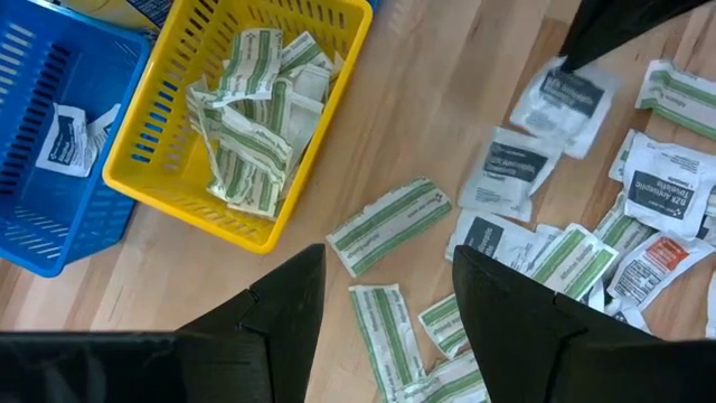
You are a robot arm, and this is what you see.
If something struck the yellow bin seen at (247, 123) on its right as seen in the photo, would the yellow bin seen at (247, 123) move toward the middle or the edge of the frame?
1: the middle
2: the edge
2: the edge

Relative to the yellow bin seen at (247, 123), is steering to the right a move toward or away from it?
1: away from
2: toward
1: away from

